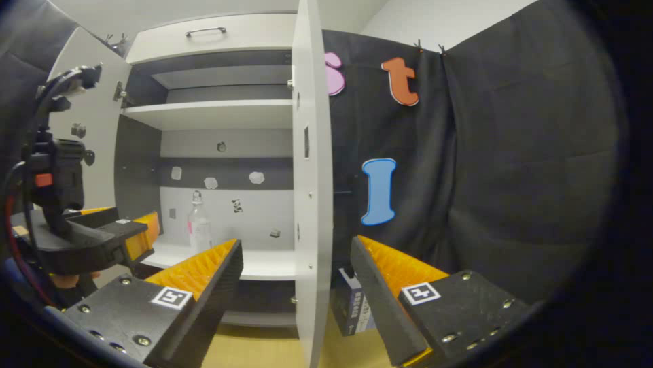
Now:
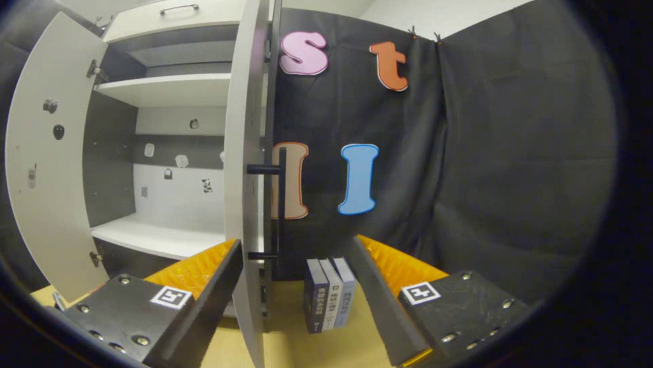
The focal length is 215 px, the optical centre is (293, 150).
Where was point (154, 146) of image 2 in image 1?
[181, 169]
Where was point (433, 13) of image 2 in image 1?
[433, 25]
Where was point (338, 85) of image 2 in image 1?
[355, 103]
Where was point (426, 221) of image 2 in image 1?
[443, 226]
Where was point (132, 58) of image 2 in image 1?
[155, 81]
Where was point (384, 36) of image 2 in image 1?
[393, 52]
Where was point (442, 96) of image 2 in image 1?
[450, 108]
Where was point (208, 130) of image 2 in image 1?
[236, 153]
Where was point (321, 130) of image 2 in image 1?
[343, 148]
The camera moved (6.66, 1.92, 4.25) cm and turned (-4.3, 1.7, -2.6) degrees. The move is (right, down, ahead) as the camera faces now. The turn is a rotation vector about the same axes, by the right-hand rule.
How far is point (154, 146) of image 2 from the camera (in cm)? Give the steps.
In image 1: (181, 169)
Lens distortion: too large to triangulate
Depth ~ 65.6 cm
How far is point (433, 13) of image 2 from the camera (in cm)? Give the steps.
In image 1: (433, 25)
Lens distortion: too large to triangulate
Depth ~ 86.9 cm
